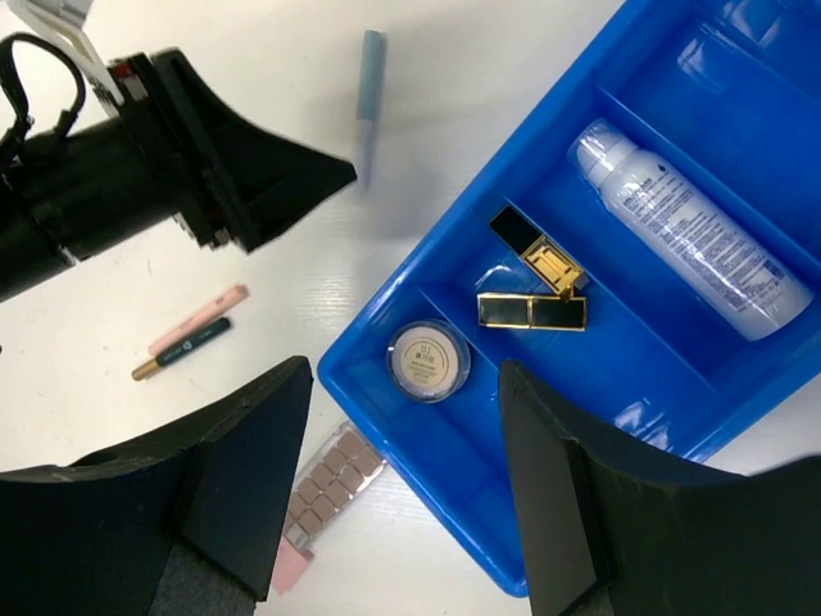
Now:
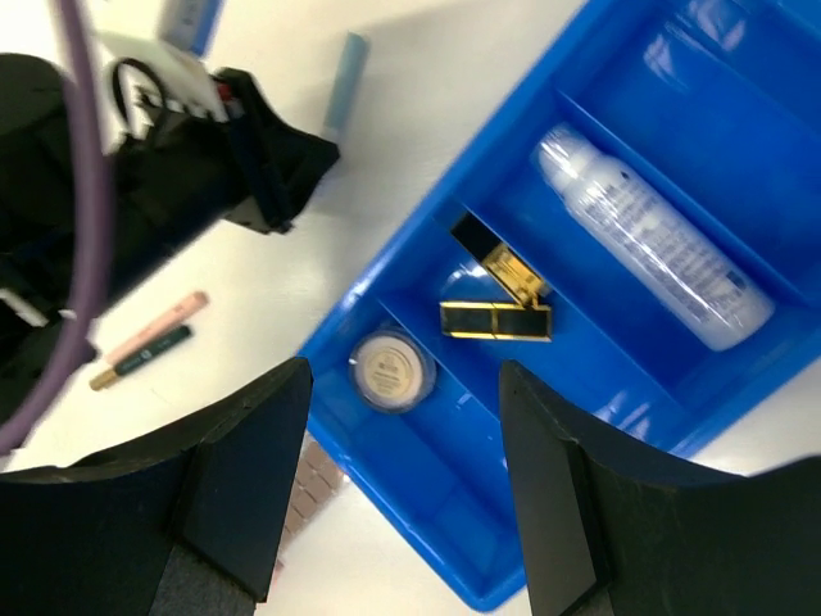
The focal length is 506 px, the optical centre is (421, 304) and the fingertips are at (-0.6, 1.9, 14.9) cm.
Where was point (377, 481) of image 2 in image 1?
[415, 467]
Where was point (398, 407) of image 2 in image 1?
[432, 397]
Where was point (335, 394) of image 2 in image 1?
[372, 383]
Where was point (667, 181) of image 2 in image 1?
[705, 173]
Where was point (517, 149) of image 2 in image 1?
[556, 144]
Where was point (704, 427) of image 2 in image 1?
[741, 413]
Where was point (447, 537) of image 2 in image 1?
[482, 524]
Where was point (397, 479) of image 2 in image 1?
[433, 465]
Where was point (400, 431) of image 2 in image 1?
[434, 420]
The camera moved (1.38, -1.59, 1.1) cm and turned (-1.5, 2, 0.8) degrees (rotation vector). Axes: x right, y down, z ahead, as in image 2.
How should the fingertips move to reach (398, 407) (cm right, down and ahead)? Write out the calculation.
In image 1: (432, 397)
Lens distortion: small
With the camera's turn undone = (432, 397) rotated by (1.5, -2, -0.8) degrees = (416, 383)
Disparity in y = 383 - 407 = -24 px
Pixels from centre = 383 - 304 = 79 px
Depth = (focal length * move down - pixels from centre * move ahead) / disparity = (506 * (-1.59) - 79 * 1.1) / (-24) = (-804.54 - 86.9) / (-24) = -891.44 / (-24) = 37.1 cm
Right of the camera = (x - centre x) * depth / focal length = (398 - 421) * 37.1 / 506 = -1.7 cm
Down from the camera = (y - centre y) * depth / focal length = (407 - 304) * 37.1 / 506 = 7.6 cm
From the fingertips = (right, down, depth) - fingertips = (-1.7, 7.6, 37.1) - (-0.6, 1.9, 14.9) = (-1.1, 5.7, 22.2) cm
If I closed now, would that point be between the fingertips? no
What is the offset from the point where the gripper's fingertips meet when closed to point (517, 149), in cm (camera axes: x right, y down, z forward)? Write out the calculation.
In image 1: (556, 144)
Lens distortion: small
With the camera's turn undone = (556, 144) rotated by (1.5, -2, -0.8) degrees = (536, 129)
Disparity in y = 129 - 149 = -20 px
Pixels from centre = 129 - 304 = -175 px
Depth = (focal length * move down - pixels from centre * move ahead) / disparity = (506 * (-1.59) - (-175) * 1.1) / (-20) = (-804.54 - (-192.5)) / (-20) = -612.04 / (-20) = 30.6 cm
Right of the camera = (x - centre x) * depth / focal length = (517 - 421) * 30.6 / 506 = 5.8 cm
Down from the camera = (y - centre y) * depth / focal length = (149 - 304) * 30.6 / 506 = -9.4 cm
From the fingertips = (right, down, depth) - fingertips = (5.8, -9.4, 30.6) - (-0.6, 1.9, 14.9) = (6.4, -11.3, 15.7) cm
If I closed now, would that point be between the fingertips? no
